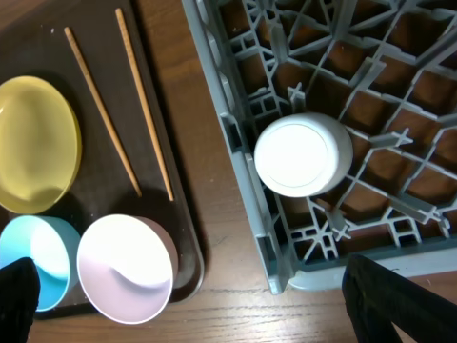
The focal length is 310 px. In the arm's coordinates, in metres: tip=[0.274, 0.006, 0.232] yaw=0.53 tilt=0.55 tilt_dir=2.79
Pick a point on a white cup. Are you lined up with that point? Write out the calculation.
White cup: at (303, 157)
Spot straight below the gripper: (255, 215)
Offset right in the image ≈ 0.033 m
Offset up in the image ≈ 0.042 m
Image right, in the arm's axes = (cos(yaw), sin(yaw)) = (cos(0.53), sin(0.53)) = (0.863, 0.506)
Image up, in the arm's axes = (-sin(yaw), cos(yaw)) = (-0.506, 0.863)
Move = offset right · image right + offset up · image up = 0.033 · (0.863, 0.506) + 0.042 · (-0.506, 0.863) = (0.007, 0.053) m
New position = tip + move = (0.274, 0.006) + (0.007, 0.053) = (0.281, 0.059) m
Length of the move = √(0.007² + 0.053²) = 0.053 m
Lined up (within 0.02 m)? 0.053 ≥ 0.02, so no
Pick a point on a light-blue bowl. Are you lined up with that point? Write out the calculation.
Light-blue bowl: at (29, 230)
Spot straight below the gripper: (255, 215)
Offset right in the image ≈ -0.305 m
Offset up in the image ≈ -0.051 m
Image right, in the arm's axes = (cos(yaw), sin(yaw)) = (cos(0.53), sin(0.53)) = (0.863, 0.506)
Image up, in the arm's axes = (-sin(yaw), cos(yaw)) = (-0.506, 0.863)
Move = offset right · image right + offset up · image up = -0.305 · (0.863, 0.506) + (-0.051) · (-0.506, 0.863) = (-0.237, -0.198) m
New position = tip + move = (0.274, 0.006) + (-0.237, -0.198) = (0.037, -0.192) m
Length of the move = √((-0.237)² + (-0.198)²) = 0.309 m
Lined up (within 0.02 m)? 0.309 ≥ 0.02, so no
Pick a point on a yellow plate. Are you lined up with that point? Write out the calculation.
Yellow plate: at (28, 132)
Spot straight below the gripper: (255, 215)
Offset right in the image ≈ -0.327 m
Offset up in the image ≈ 0.080 m
Image right, in the arm's axes = (cos(yaw), sin(yaw)) = (cos(0.53), sin(0.53)) = (0.863, 0.506)
Image up, in the arm's axes = (-sin(yaw), cos(yaw)) = (-0.506, 0.863)
Move = offset right · image right + offset up · image up = -0.327 · (0.863, 0.506) + 0.080 · (-0.506, 0.863) = (-0.323, -0.096) m
New position = tip + move = (0.274, 0.006) + (-0.323, -0.096) = (-0.049, -0.090) m
Length of the move = √((-0.323)² + (-0.096)²) = 0.337 m
Lined up (within 0.02 m)? 0.337 ≥ 0.02, so no
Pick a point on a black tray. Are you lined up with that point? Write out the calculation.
Black tray: at (28, 50)
Spot straight below the gripper: (255, 215)
Offset right in the image ≈ -0.326 m
Offset up in the image ≈ 0.195 m
Image right, in the arm's axes = (cos(yaw), sin(yaw)) = (cos(0.53), sin(0.53)) = (0.863, 0.506)
Image up, in the arm's axes = (-sin(yaw), cos(yaw)) = (-0.506, 0.863)
Move = offset right · image right + offset up · image up = -0.326 · (0.863, 0.506) + 0.195 · (-0.506, 0.863) = (-0.380, 0.003) m
New position = tip + move = (0.274, 0.006) + (-0.380, 0.003) = (-0.106, 0.009) m
Length of the move = √((-0.380)² + 0.003²) = 0.380 m
Lined up (within 0.02 m)? 0.380 ≥ 0.02, so no
